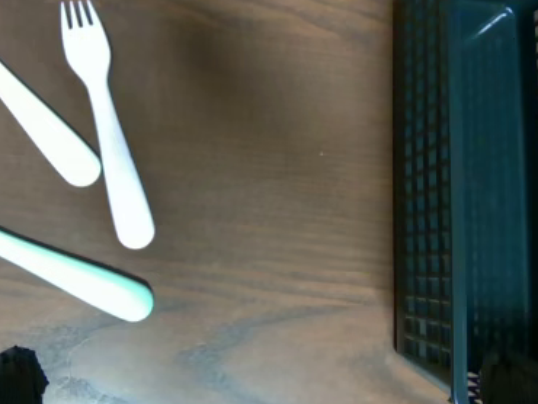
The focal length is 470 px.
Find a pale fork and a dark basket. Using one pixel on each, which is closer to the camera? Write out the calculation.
Pale fork: pixel (86, 45), depth ≈ 28.6 cm
Dark basket: pixel (530, 256), depth ≈ 32.7 cm
Compare the depths: 28.6 < 32.7
Closer to the camera: pale fork
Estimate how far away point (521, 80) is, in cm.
34.4
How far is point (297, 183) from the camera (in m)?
0.31
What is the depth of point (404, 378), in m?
0.30
